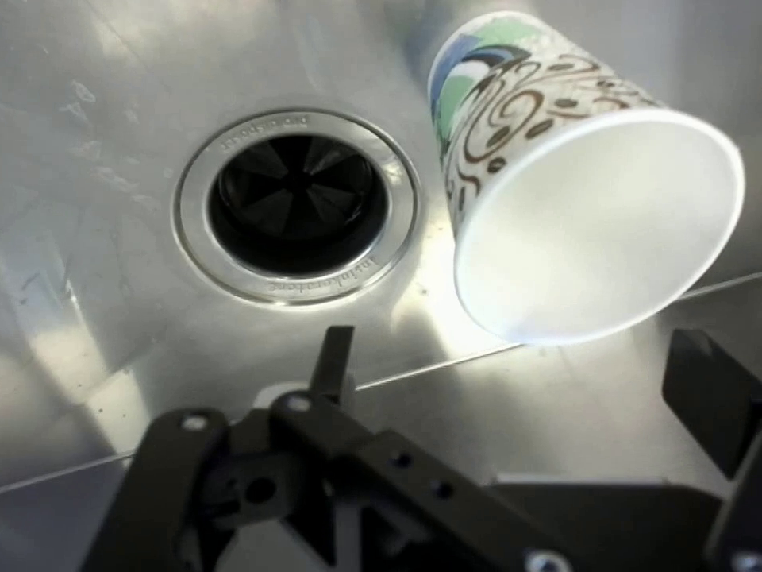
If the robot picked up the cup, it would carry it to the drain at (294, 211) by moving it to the left in the frame.
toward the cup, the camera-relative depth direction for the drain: closer
